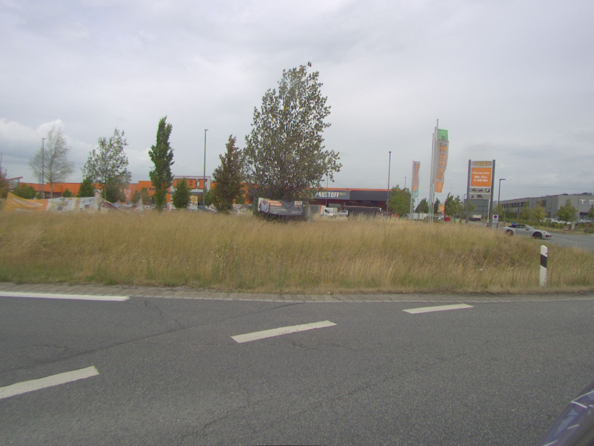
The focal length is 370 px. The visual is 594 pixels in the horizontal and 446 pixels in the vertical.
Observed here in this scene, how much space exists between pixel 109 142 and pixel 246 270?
24262mm

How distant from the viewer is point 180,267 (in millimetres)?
9443

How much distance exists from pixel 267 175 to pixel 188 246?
1231 cm

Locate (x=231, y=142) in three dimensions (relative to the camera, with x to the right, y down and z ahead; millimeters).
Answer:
(-5206, -6081, 28936)

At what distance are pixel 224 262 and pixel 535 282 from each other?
7.32 metres

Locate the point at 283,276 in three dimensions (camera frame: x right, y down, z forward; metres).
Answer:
(-0.31, 1.18, 8.52)

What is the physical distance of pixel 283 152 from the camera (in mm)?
26131

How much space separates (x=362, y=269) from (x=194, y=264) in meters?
4.43

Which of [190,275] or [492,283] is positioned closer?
[190,275]

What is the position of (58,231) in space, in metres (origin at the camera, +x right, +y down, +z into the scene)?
(-8.82, 0.30, 13.41)

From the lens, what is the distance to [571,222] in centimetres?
7347

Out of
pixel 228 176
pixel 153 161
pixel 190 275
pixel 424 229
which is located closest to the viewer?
pixel 190 275

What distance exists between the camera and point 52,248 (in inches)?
470

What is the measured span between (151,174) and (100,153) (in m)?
7.32

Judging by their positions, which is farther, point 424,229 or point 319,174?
point 319,174

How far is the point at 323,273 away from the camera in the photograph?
8713 millimetres

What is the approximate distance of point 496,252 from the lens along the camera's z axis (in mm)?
13312

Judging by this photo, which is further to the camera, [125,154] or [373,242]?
[125,154]

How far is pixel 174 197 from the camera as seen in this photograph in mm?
42663

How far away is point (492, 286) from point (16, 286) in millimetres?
9395

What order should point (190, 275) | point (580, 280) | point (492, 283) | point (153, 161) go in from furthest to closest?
point (153, 161) → point (580, 280) → point (492, 283) → point (190, 275)

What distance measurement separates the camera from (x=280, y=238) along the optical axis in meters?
11.8

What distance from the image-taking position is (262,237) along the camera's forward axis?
12.9 metres
